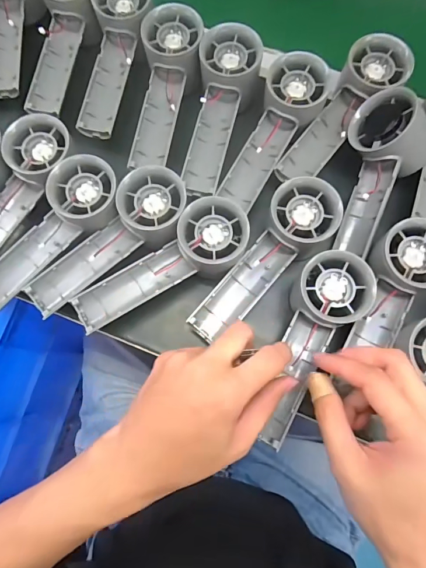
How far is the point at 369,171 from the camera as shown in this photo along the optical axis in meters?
0.34

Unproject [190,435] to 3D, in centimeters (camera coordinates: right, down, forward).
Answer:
(-1.3, 9.0, 21.7)

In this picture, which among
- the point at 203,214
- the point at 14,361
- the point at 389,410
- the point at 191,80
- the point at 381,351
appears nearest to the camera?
the point at 389,410

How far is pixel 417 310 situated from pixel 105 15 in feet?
1.32

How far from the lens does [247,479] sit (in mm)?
480

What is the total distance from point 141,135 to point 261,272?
0.17 m

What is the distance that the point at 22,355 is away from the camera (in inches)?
20.74

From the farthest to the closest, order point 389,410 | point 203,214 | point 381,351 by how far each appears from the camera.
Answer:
1. point 203,214
2. point 381,351
3. point 389,410

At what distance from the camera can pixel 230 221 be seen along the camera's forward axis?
0.30 meters

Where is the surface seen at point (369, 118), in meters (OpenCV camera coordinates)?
(0.138, -0.146, 0.325)

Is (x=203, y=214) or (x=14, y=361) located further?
(x=14, y=361)

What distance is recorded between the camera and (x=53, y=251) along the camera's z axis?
324mm

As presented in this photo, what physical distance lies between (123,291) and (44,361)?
0.33 m

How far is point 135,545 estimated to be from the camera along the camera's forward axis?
1.186ft

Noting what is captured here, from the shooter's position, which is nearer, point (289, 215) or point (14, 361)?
point (289, 215)

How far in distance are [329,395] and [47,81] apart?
38.5 centimetres

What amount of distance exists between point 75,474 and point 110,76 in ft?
1.17

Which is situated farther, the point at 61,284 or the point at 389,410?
the point at 61,284

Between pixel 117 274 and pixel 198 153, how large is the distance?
13.8cm

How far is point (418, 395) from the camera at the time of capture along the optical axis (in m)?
0.23

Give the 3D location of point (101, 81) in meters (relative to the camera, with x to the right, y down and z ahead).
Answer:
(-0.109, -0.199, 0.361)

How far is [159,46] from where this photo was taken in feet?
1.12

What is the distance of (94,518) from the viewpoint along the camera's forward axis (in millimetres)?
235
